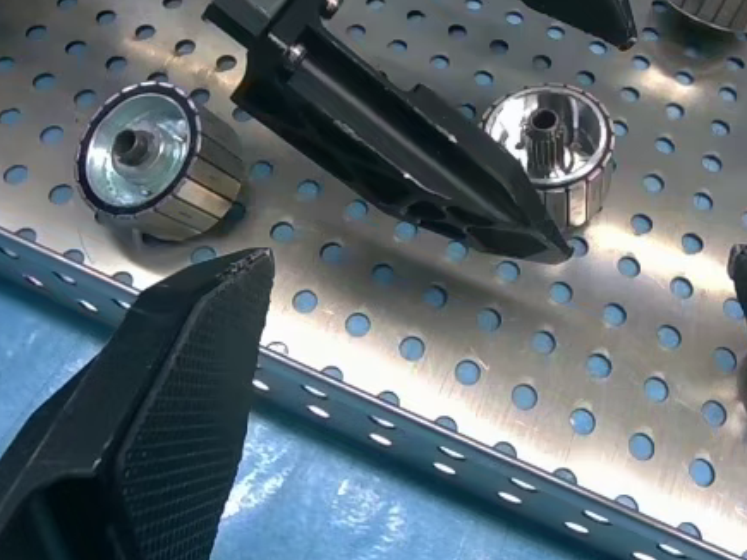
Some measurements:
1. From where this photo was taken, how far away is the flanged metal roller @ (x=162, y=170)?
roughly 17.1 cm
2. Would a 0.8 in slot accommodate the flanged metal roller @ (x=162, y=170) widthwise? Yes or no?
no
